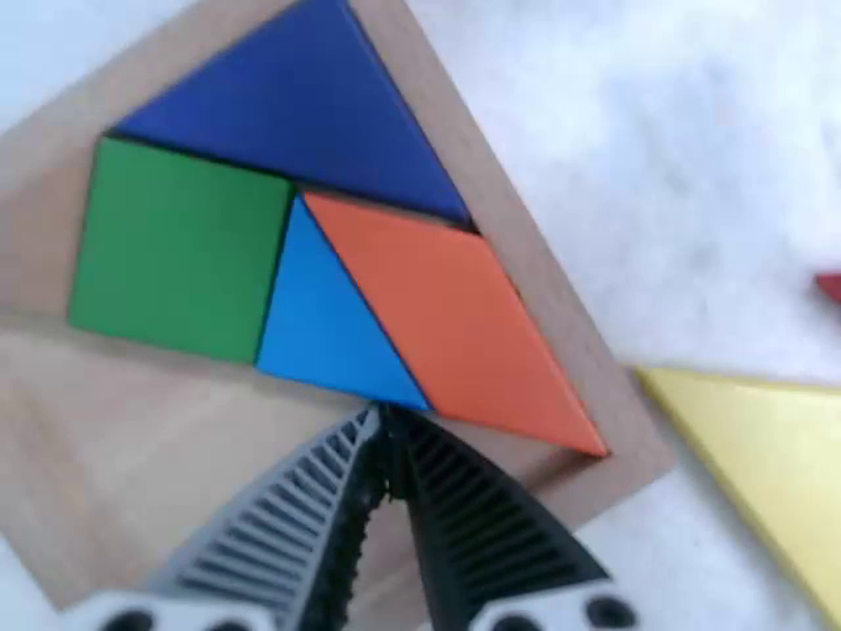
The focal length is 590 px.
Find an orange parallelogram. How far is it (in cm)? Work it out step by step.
Location: (447, 309)
Edge pixels: (401, 358), (513, 288)
Size in the image = sqrt((513 - 401)^2 + (358 - 288)^2) = 132 px
Real size ≈ 2.6 cm
Distance from the camera = focal length * real size / size in the image = 590 * 2.6 / 132 = 11.6 cm
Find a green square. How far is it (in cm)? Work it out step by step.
Location: (178, 250)
Edge pixels: (84, 230), (274, 272)
Size in the image = sqrt((274 - 84)^2 + (272 - 230)^2) = 195 px
Real size ≈ 3.7 cm
Distance from the camera = focal length * real size / size in the image = 590 * 3.7 / 195 = 11.2 cm
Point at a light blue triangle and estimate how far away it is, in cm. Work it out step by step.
Location: (323, 324)
Edge pixels: (257, 367), (363, 301)
Size in the image = sqrt((363 - 257)^2 + (367 - 301)^2) = 125 px
Real size ≈ 2.5 cm
Distance from the camera = focal length * real size / size in the image = 590 * 2.5 / 125 = 11.8 cm
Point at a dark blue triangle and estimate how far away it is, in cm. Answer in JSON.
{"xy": [310, 111], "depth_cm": 11.0}
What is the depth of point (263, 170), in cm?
11.3
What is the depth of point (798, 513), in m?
0.12
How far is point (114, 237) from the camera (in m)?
0.11
